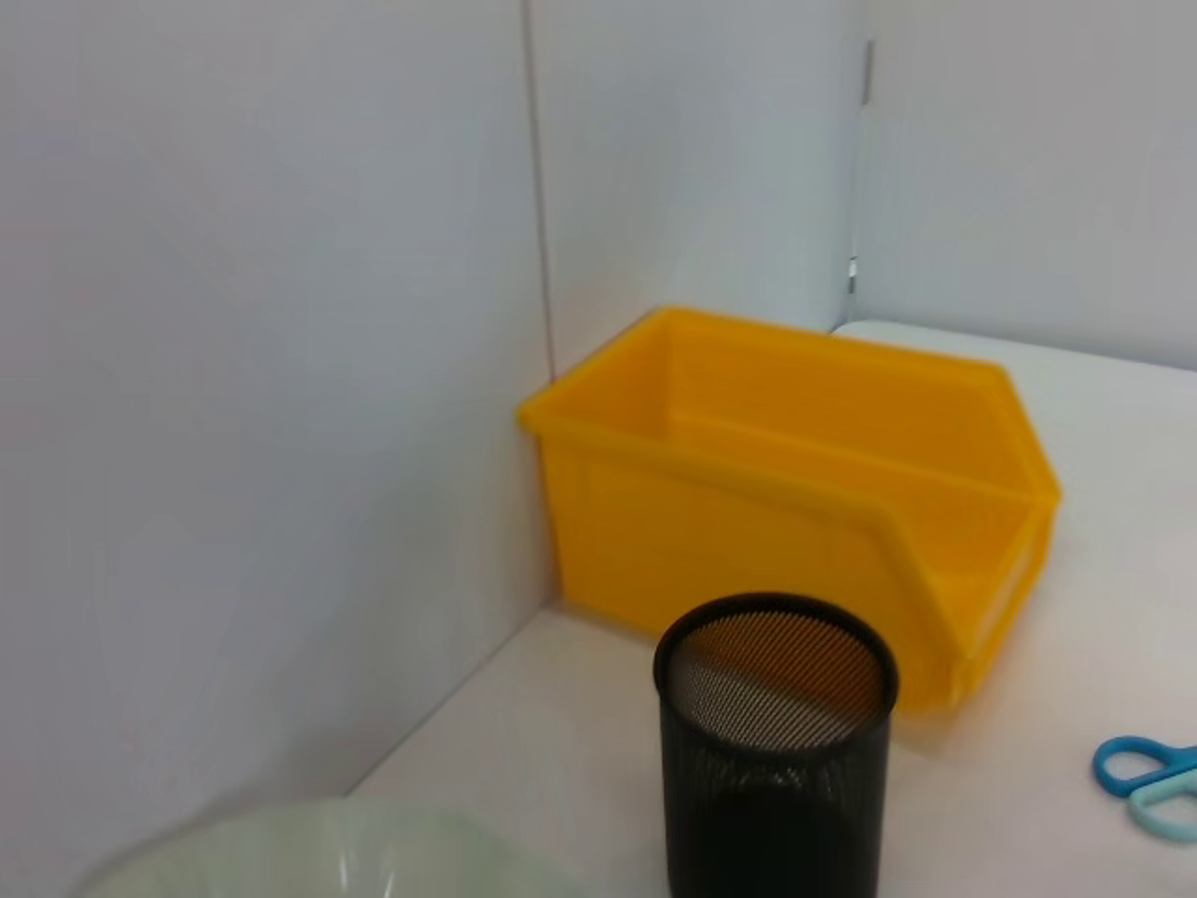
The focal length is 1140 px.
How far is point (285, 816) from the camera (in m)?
0.413
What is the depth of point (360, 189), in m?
0.413
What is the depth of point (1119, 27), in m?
0.710
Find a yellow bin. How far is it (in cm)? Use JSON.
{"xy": [863, 448], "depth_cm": 58.1}
